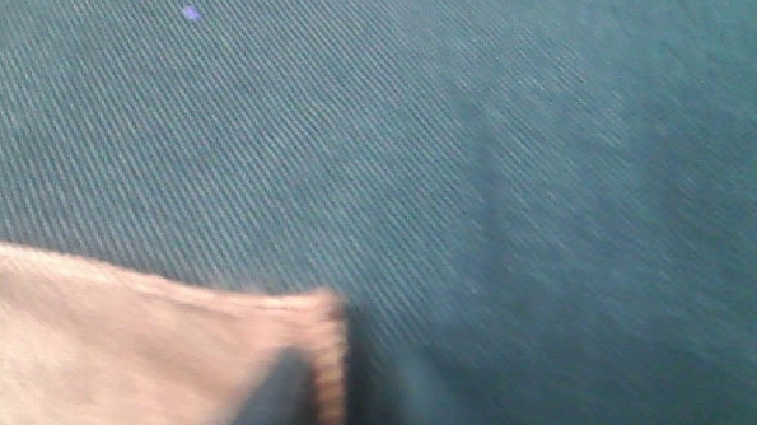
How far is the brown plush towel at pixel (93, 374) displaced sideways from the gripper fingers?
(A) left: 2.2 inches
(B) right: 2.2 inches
A
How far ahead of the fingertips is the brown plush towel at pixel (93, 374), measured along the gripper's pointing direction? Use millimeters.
22 millimeters
